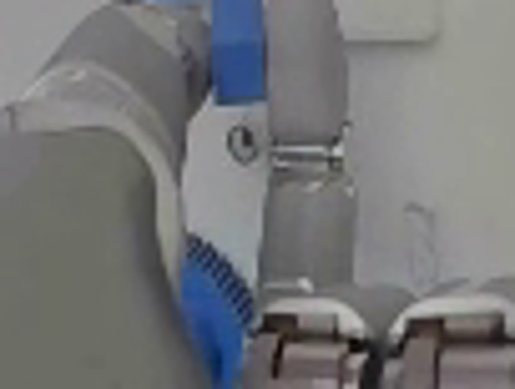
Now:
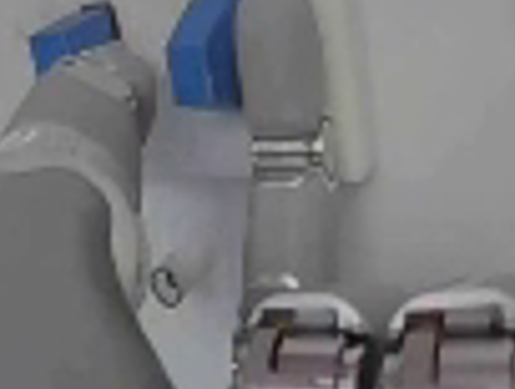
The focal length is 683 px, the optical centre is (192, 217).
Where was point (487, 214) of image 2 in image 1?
out of view
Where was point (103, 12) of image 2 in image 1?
out of view
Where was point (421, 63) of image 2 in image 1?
out of view
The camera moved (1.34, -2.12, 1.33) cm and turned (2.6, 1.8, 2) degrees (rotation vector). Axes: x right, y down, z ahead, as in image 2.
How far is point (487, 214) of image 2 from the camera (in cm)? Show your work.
Same point in image 1: out of view, so can't triangulate
Estimated depth ≈ 12.9 cm
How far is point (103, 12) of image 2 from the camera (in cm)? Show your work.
Same point in image 1: out of view, so can't triangulate
Estimated depth ≈ 14.9 cm
